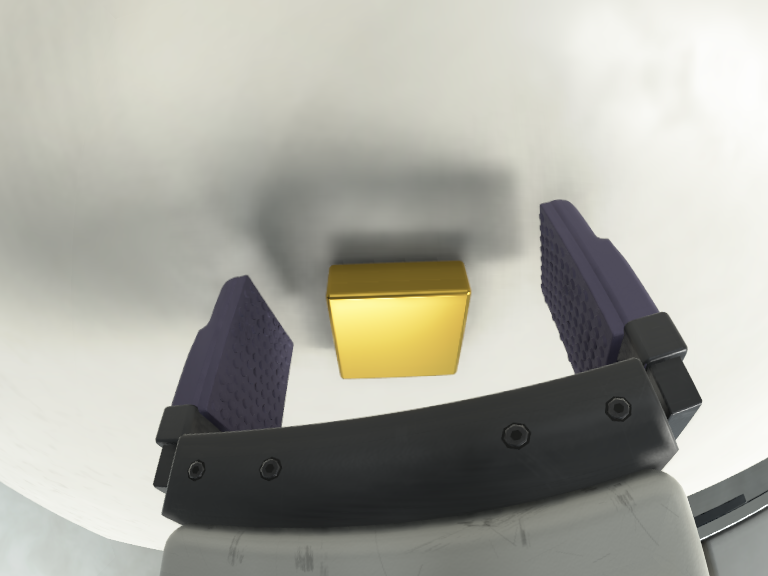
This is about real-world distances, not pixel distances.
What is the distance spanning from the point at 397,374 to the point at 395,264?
0.160 feet

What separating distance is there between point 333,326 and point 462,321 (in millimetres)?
47

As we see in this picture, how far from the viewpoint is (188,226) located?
0.430ft

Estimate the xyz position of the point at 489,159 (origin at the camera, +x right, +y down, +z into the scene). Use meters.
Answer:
(0.033, -0.040, 0.118)

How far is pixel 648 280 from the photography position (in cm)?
15.5

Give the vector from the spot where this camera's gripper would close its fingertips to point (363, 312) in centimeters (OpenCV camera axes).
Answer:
(-1.3, 1.0, 0.6)

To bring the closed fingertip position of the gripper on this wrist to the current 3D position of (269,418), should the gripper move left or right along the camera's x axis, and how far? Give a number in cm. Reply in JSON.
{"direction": "left", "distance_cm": 4.2}

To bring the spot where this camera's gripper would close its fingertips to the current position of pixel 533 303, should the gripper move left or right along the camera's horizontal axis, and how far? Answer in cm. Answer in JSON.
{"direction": "right", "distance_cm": 5.8}

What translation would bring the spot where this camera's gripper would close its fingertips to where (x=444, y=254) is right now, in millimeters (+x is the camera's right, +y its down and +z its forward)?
(16, -10, 12)

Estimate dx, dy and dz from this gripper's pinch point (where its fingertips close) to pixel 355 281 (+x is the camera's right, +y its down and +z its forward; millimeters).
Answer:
(-15, 0, 5)

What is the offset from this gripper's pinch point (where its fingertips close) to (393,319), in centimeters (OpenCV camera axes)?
(-0.2, 1.3, 0.9)

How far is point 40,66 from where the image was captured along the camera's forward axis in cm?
8.2

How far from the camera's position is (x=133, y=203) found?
4.83 inches

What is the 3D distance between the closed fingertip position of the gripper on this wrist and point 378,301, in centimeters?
1.0

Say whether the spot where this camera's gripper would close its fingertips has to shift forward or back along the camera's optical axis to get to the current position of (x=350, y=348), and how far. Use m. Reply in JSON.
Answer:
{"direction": "forward", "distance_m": 0.019}

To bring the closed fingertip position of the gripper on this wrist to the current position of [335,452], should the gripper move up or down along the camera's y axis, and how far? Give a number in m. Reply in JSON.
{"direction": "down", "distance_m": 0.030}

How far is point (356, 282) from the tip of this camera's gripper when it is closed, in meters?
0.016

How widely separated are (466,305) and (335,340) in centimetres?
5.0

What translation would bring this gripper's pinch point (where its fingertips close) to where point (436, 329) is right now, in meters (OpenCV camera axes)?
(0.014, 0.017, 0.013)

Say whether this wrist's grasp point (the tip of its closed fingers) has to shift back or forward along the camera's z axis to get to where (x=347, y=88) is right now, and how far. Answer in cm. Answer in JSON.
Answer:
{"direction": "back", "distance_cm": 2.9}
